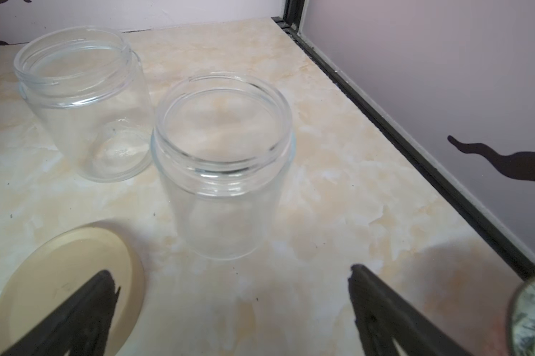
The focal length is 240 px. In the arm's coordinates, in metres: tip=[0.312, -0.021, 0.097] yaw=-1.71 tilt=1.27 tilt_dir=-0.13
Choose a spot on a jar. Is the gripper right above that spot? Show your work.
Jar: pixel (110, 102)
Spot straight below the gripper: (233, 334)
Offset right in the image ≈ -0.093 m
Offset up in the image ≈ 0.116 m
Image right, in the arm's axes = (cos(yaw), sin(yaw)) = (cos(-1.71), sin(-1.71)) = (-0.139, -0.990)
Image up, in the arm's axes = (-sin(yaw), cos(yaw)) = (0.990, -0.139)
Move = offset right × image right + offset up × image up = -0.093 × (-0.139, -0.990) + 0.116 × (0.990, -0.139) = (0.128, 0.076) m
Goal = tip + move = (0.312, -0.021) + (0.128, 0.076) = (0.440, 0.055) m
Distance to move = √(0.128² + 0.076²) = 0.149 m
Lined up (within 0.02 m)? 0.149 ≥ 0.02, so no
